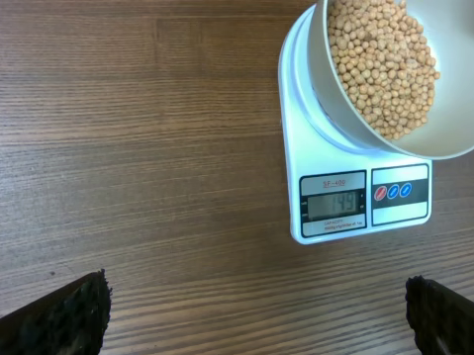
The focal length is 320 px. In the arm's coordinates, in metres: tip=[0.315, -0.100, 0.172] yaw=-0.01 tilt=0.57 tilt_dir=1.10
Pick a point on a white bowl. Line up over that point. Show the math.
White bowl: at (470, 26)
Where the gripper would land: (205, 227)
Gap right in the picture ≈ 0.205 m
Gap up in the picture ≈ 0.171 m
Picture right, in the arm's axes = (cos(yaw), sin(yaw)) = (cos(-0.01), sin(-0.01)) = (1.000, -0.010)
Picture up, in the arm's axes = (-sin(yaw), cos(yaw)) = (0.010, 1.000)
Move = gap right × picture right + gap up × picture up = 0.205 × (1.000, -0.010) + 0.171 × (0.010, 1.000) = (0.207, 0.169) m
Target = tip + move = (0.315, -0.100) + (0.207, 0.169) = (0.522, 0.069) m
Distance to move = √(0.207² + 0.169²) = 0.267 m
Lined up before moving (within 0.02 m)? 0.267 ≥ 0.02, so no
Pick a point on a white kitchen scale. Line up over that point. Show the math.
White kitchen scale: at (358, 186)
Where the gripper would land: (205, 227)
Gap right in the picture ≈ 0.135 m
Gap up in the picture ≈ 0.037 m
Picture right, in the arm's axes = (cos(yaw), sin(yaw)) = (cos(-0.01), sin(-0.01)) = (1.000, -0.010)
Picture up, in the arm's axes = (-sin(yaw), cos(yaw)) = (0.010, 1.000)
Move = gap right × picture right + gap up × picture up = 0.135 × (1.000, -0.010) + 0.037 × (0.010, 1.000) = (0.135, 0.036) m
Target = tip + move = (0.315, -0.100) + (0.135, 0.036) = (0.450, -0.064) m
Distance to move = √(0.135² + 0.036²) = 0.140 m
Lined up before moving (within 0.02 m)? 0.140 ≥ 0.02, so no
